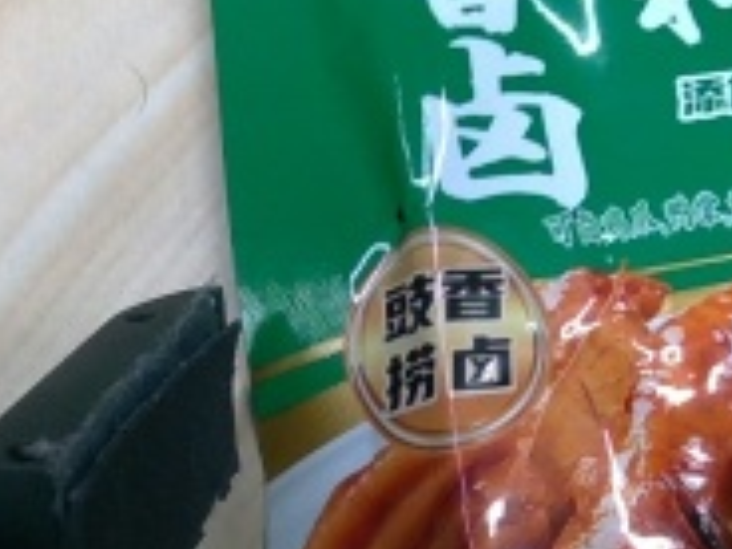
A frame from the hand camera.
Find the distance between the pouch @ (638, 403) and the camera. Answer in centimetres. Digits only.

9.4

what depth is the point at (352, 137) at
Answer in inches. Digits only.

4.5

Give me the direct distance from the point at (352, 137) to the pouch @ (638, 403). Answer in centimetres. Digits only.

5.0

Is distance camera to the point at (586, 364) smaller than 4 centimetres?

nope

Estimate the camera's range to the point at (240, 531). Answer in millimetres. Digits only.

104

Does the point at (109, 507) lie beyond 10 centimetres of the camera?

nope

